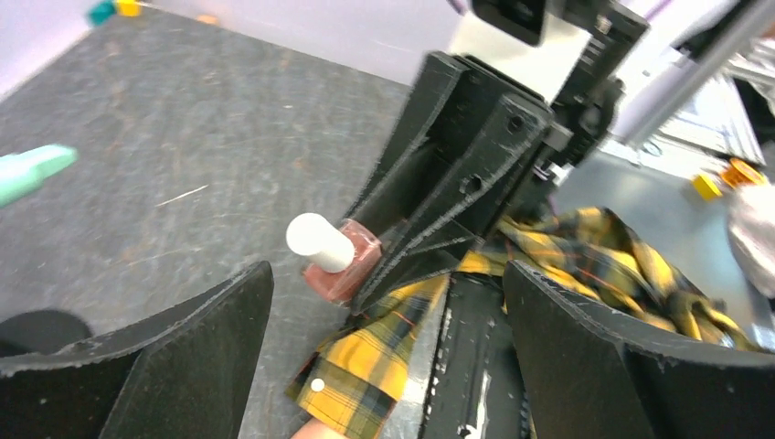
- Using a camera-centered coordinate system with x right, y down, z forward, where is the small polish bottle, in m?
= [-0.020, 0.012, 0.157]
